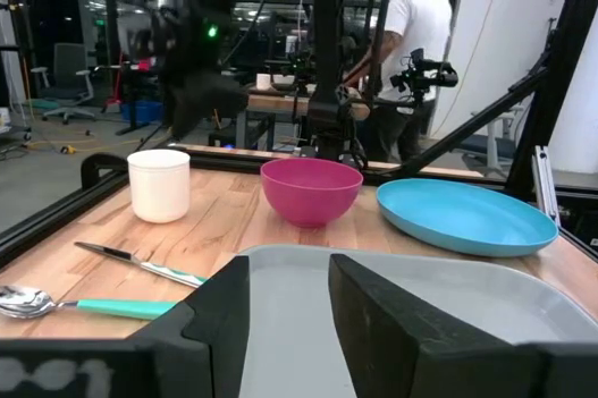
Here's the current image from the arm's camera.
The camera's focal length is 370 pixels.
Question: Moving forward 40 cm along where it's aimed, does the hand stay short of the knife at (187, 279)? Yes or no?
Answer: no

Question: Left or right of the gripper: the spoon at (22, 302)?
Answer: For the spoon at (22, 302), it's left.

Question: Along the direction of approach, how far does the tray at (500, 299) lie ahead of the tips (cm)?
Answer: 24.2 cm or so.

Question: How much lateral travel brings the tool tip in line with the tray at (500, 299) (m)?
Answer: 0.251 m right, roughly.

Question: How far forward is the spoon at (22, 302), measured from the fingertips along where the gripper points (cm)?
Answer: Roughly 18.2 cm.

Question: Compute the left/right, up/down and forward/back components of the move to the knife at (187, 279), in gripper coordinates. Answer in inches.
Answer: You'd move 3.5 in left, 5.9 in down and 9.6 in forward.

